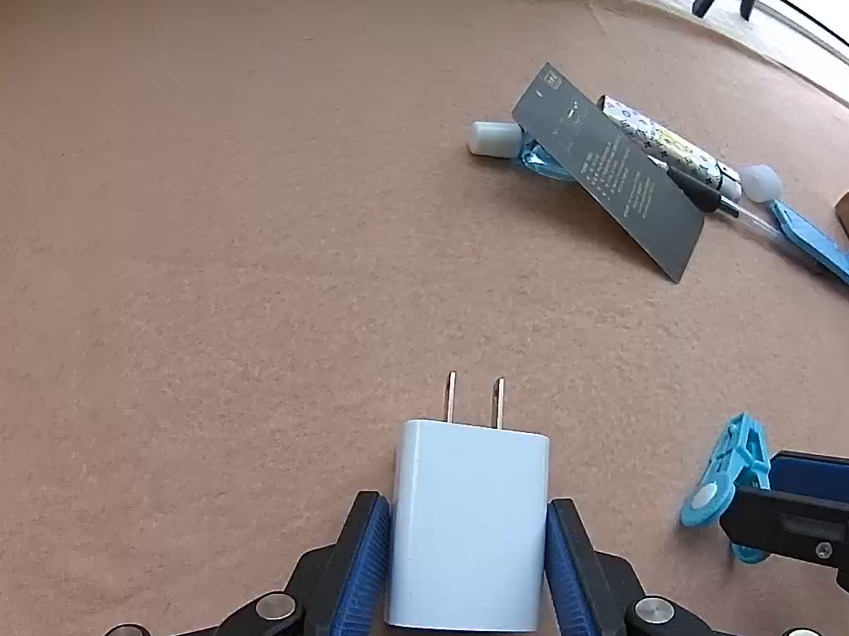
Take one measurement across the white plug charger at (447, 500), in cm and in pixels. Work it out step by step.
True size ≈ 3.4 cm
Edge pixels: (394, 497), (546, 508)
Size in pixels = √((546 - 394)² + (508 - 497)²) = 152 px
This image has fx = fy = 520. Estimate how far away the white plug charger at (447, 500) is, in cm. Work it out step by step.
Distance = focal length × true size / size in pixels = 520 × 3.4 / 152 = 11.6 cm
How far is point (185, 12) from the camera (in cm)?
18.0
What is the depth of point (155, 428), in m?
0.12
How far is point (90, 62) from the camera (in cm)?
15.4
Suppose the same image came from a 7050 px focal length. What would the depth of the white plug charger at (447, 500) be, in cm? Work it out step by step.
Distance = focal length × true size / size in pixels = 7050 × 3.4 / 152 = 157.7 cm
